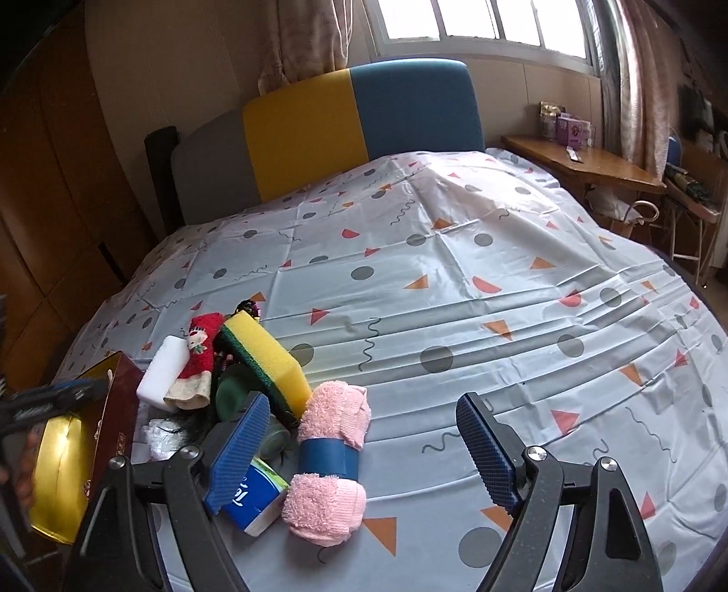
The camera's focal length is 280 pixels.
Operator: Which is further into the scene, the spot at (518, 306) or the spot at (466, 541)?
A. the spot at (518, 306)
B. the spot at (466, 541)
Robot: A.
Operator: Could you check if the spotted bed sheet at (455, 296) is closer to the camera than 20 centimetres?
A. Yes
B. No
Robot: B.
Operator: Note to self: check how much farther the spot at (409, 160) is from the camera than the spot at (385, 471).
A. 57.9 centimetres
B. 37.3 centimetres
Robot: B.
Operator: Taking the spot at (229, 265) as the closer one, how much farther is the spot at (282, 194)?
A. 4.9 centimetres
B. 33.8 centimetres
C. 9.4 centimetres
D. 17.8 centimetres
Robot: B.
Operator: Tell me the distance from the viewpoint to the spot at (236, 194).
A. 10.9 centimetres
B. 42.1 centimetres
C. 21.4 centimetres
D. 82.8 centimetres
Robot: D.
